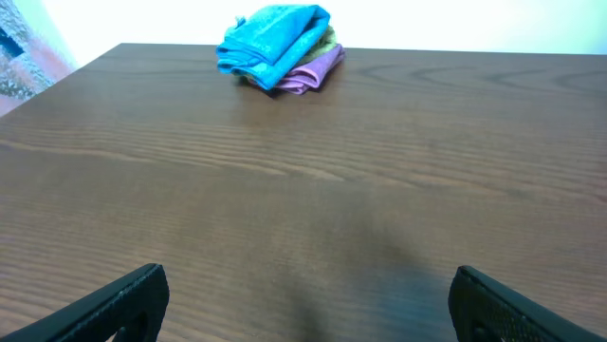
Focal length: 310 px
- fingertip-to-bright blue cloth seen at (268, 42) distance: 37 cm
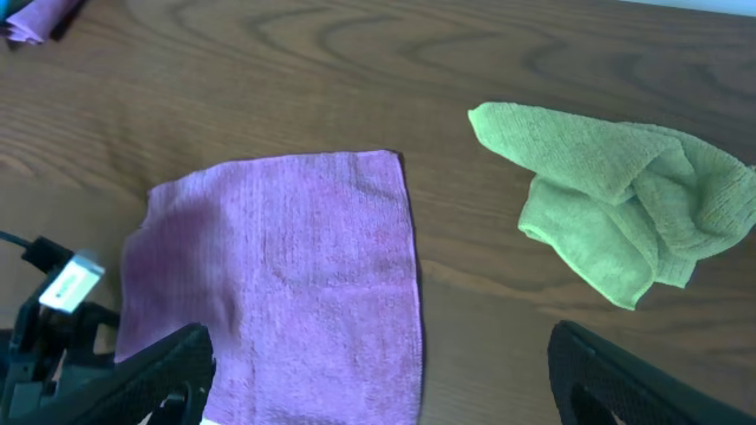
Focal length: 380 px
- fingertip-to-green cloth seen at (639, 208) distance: 35 cm
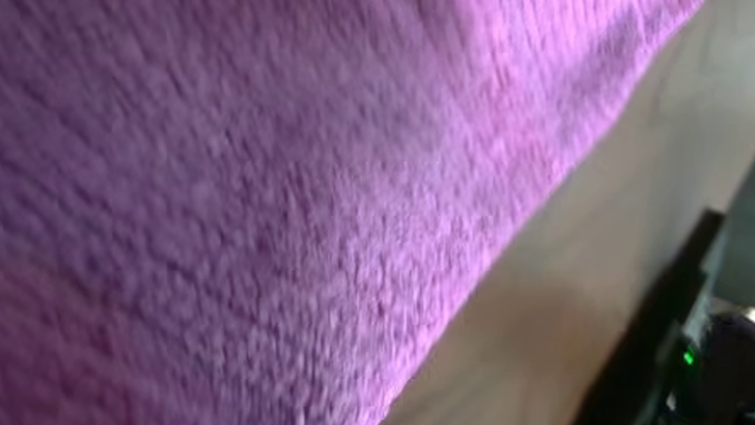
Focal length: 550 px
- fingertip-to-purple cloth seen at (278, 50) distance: 6 cm
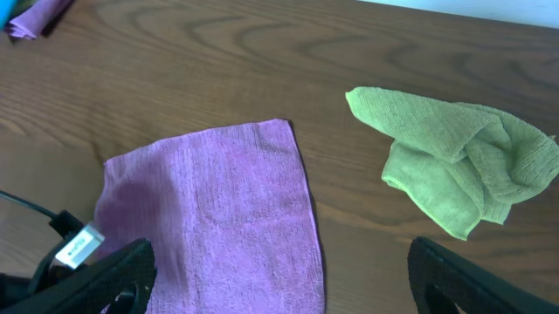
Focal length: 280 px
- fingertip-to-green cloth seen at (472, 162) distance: 35 cm
